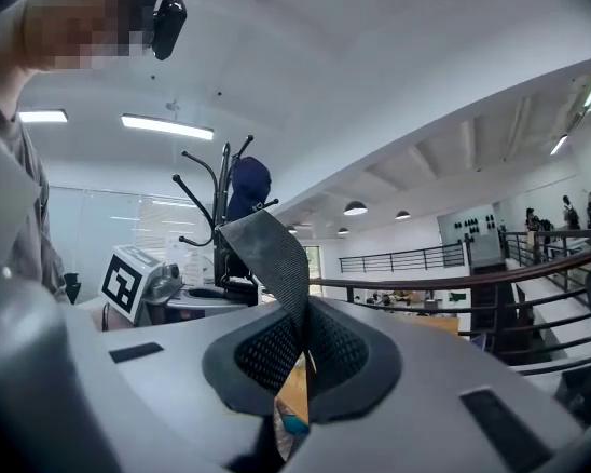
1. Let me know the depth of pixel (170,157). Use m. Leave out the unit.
2.35
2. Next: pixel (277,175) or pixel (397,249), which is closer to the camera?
pixel (277,175)
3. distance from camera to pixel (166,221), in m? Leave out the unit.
2.36
